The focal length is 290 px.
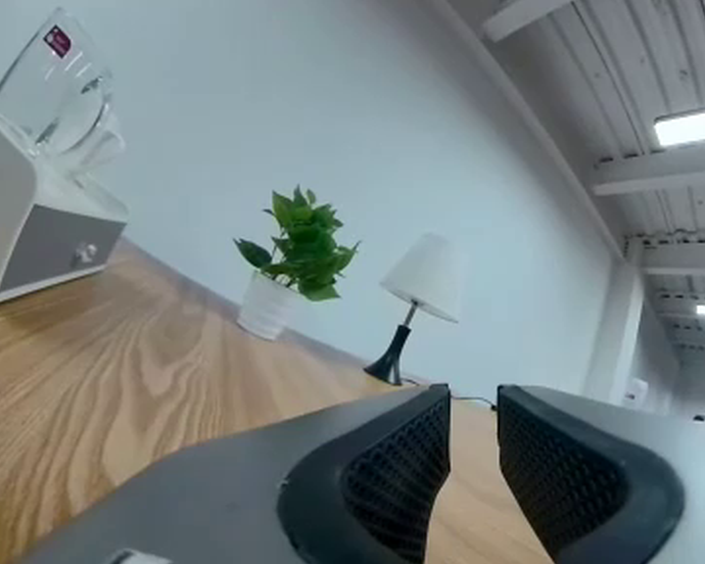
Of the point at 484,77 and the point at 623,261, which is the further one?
the point at 623,261

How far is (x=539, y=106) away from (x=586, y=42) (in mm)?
575

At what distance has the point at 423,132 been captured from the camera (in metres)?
1.413

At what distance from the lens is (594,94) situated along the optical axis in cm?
138.8

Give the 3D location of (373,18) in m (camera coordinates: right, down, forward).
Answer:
(-0.004, -1.347, 1.215)

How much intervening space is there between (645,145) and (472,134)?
161.8 cm

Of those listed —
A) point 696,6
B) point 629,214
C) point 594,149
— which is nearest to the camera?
point 696,6

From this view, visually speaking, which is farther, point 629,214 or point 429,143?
point 629,214

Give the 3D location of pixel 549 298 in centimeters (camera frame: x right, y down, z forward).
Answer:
(146.7, 17.9, 193.4)

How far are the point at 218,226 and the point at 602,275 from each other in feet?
10.196

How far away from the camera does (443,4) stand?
1.247 meters

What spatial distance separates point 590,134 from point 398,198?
1.896m

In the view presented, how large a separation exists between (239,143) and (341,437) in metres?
1.327

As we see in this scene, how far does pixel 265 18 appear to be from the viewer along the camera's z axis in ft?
3.551

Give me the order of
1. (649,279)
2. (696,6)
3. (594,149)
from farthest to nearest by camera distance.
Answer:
(649,279)
(594,149)
(696,6)

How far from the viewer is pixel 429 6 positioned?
128.9 centimetres

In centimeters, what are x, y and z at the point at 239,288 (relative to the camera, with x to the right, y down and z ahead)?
(-45.5, 3.4, 126.4)

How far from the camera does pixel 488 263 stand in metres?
1.680

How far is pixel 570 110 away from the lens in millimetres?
1641

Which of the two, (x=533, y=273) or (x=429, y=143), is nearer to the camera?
(x=429, y=143)

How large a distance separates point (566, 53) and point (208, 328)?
7.889 feet

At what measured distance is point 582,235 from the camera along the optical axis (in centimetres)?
202.5

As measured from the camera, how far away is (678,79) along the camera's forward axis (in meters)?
0.827
